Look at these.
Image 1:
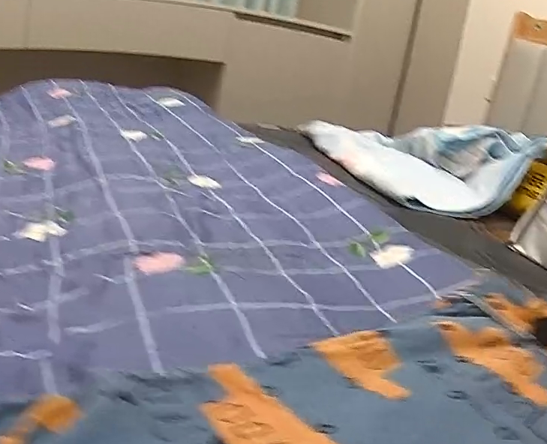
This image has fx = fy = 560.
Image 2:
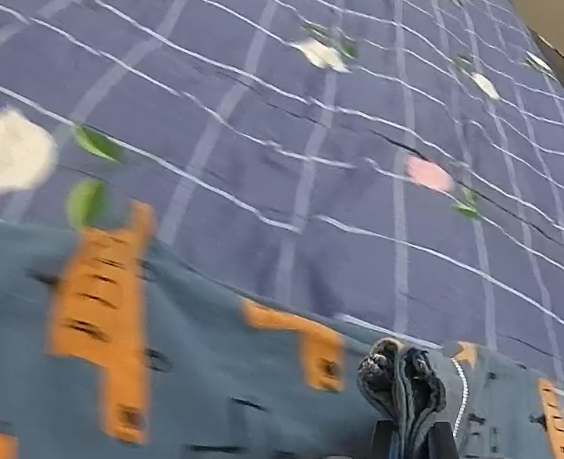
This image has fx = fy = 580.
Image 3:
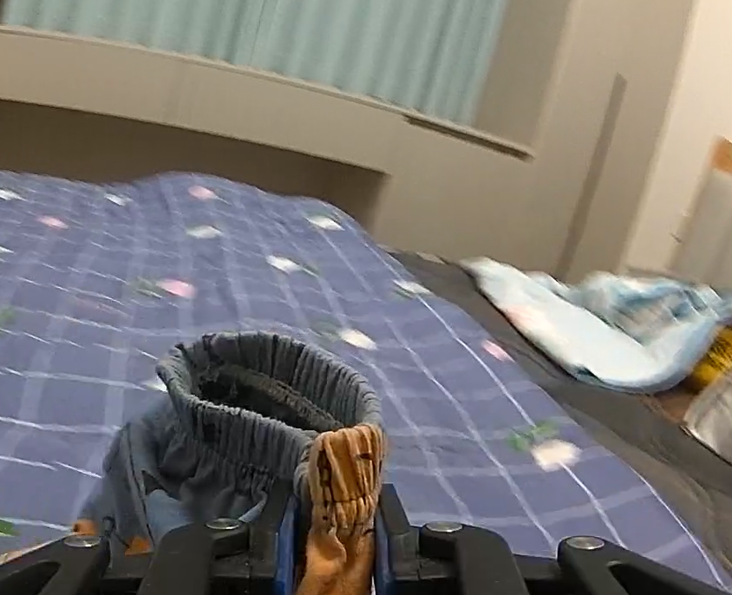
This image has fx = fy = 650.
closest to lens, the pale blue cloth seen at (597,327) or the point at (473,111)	the pale blue cloth seen at (597,327)
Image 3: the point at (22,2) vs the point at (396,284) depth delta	0.83 m
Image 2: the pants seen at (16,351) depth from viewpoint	0.19 m
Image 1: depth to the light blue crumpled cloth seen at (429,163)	1.23 m
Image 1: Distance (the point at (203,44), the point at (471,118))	1.12 m
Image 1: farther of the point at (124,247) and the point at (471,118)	the point at (471,118)
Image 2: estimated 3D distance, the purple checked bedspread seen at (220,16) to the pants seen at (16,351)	0.31 m
